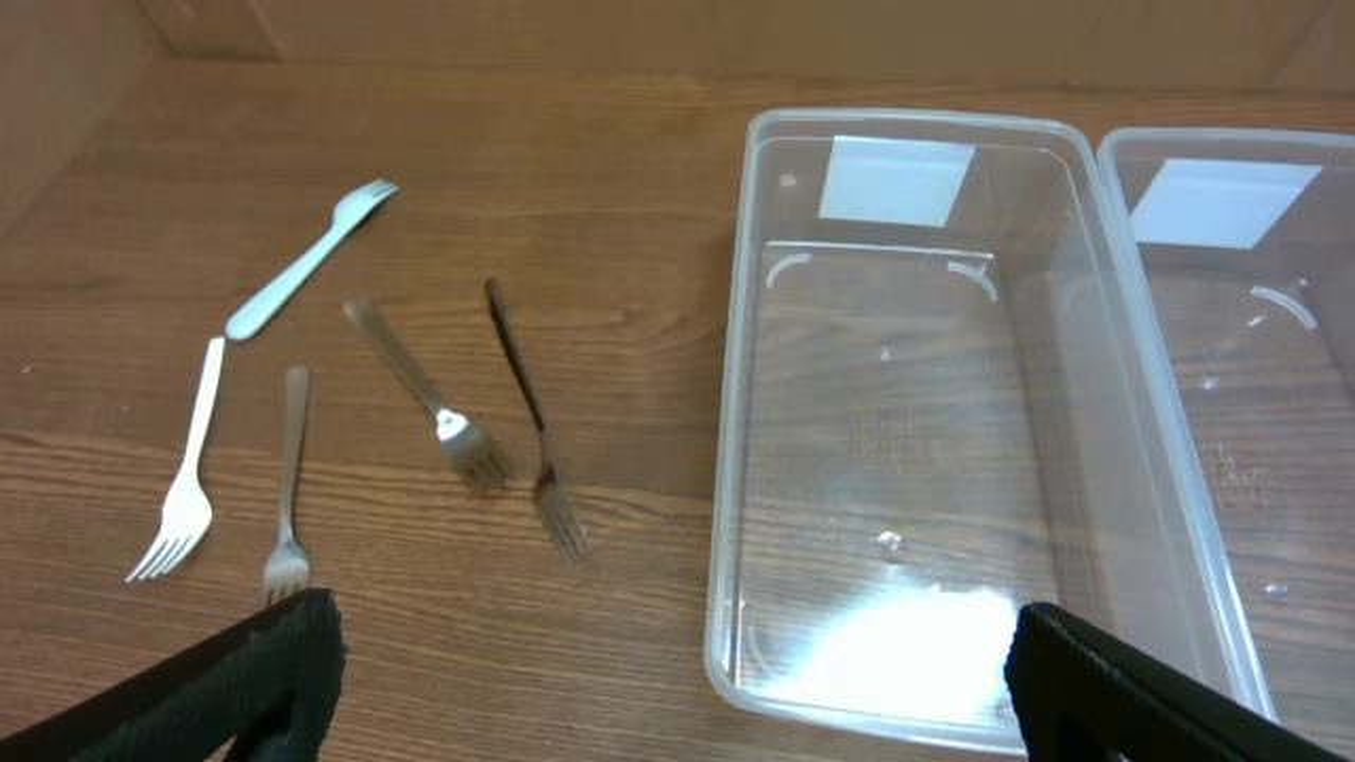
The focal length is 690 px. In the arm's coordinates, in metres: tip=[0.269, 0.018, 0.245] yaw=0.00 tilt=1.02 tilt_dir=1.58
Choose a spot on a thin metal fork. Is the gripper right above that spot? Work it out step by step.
Thin metal fork: pixel (288, 561)
Where the gripper would land: (690, 755)
Offset right in the image ≈ -0.212 m
Offset up in the image ≈ 0.090 m
Image right, in the arm's axes = (cos(yaw), sin(yaw)) = (cos(0.00), sin(0.00)) = (1.000, 0.000)
Image up, in the arm's axes = (-sin(yaw), cos(yaw)) = (0.000, 1.000)
Move = offset right × image right + offset up × image up = -0.212 × (1.000, 0.000) + 0.090 × (0.000, 1.000) = (-0.212, 0.090) m
Target = tip + move = (0.269, 0.018) + (-0.212, 0.090) = (0.057, 0.108) m
Distance to move = √((-0.212)² + 0.090²) = 0.230 m
Lined up (within 0.02 m)? 0.230 ≥ 0.02, so no
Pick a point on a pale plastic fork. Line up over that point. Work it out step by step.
Pale plastic fork: pixel (185, 511)
Where the gripper would land: (690, 755)
Offset right in the image ≈ -0.279 m
Offset up in the image ≈ 0.118 m
Image right, in the arm's axes = (cos(yaw), sin(yaw)) = (cos(0.00), sin(0.00)) = (1.000, 0.000)
Image up, in the arm's axes = (-sin(yaw), cos(yaw)) = (0.000, 1.000)
Move = offset right × image right + offset up × image up = -0.279 × (1.000, 0.000) + 0.118 × (0.000, 1.000) = (-0.279, 0.118) m
Target = tip + move = (0.269, 0.018) + (-0.279, 0.118) = (-0.010, 0.136) m
Distance to move = √((-0.279)² + 0.118²) = 0.303 m
Lined up before moving (within 0.02 m)? 0.303 ≥ 0.02, so no
